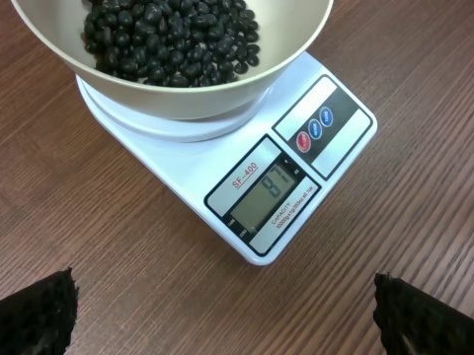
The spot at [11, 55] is 0.000 m above the table.
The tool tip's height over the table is 0.131 m.
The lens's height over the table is 0.231 m.
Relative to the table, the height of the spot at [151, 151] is 0.023 m.
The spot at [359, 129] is 0.018 m above the table.
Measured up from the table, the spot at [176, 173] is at 0.023 m.
